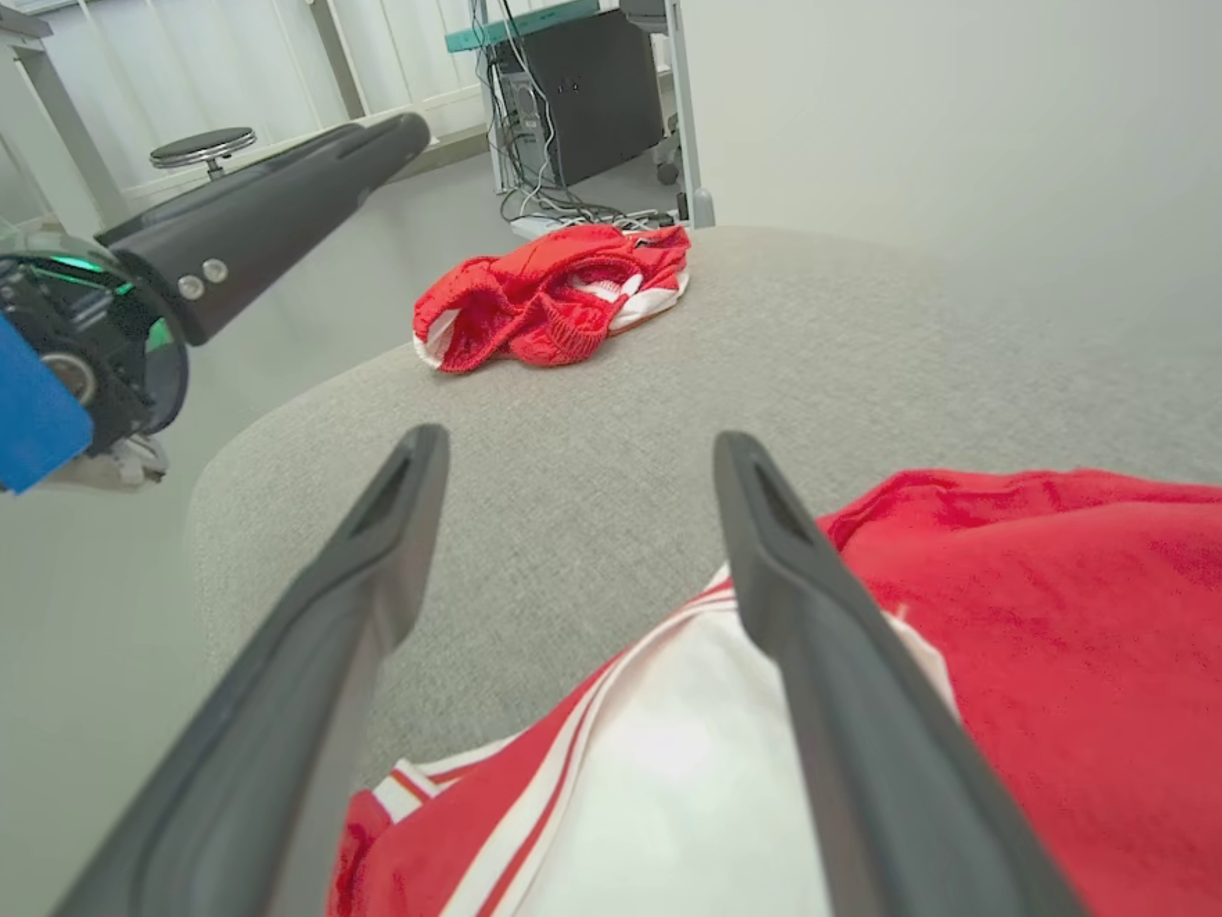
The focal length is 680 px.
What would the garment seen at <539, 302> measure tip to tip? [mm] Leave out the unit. 186
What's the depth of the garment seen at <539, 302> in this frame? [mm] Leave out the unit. 408
